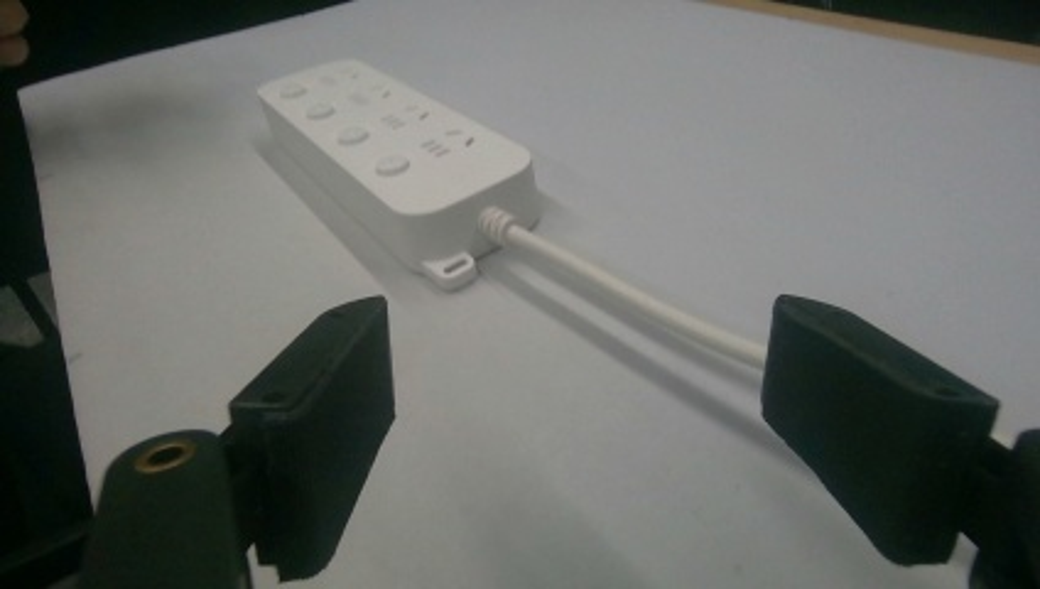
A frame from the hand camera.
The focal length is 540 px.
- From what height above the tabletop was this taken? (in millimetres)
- It's 144 mm up.
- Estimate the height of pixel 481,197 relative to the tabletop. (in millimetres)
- It's 29 mm up.
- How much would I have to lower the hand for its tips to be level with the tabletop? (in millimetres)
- I'd estimate 63 mm.
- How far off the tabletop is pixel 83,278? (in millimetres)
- Its height is 0 mm.
